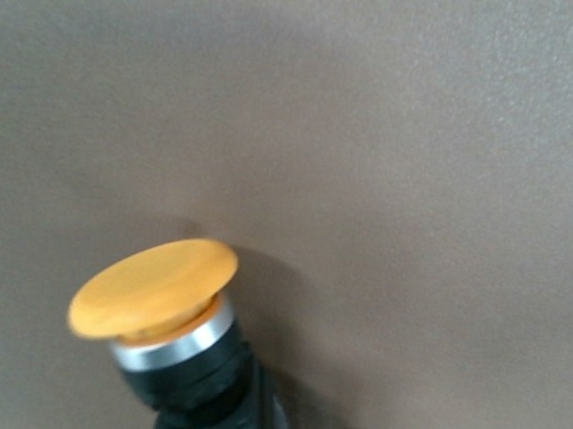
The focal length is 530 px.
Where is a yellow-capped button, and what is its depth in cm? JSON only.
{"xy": [151, 292], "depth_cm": 11.3}
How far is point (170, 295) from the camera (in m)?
0.113
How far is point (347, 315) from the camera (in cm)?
14.4
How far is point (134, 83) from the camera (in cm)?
12.7
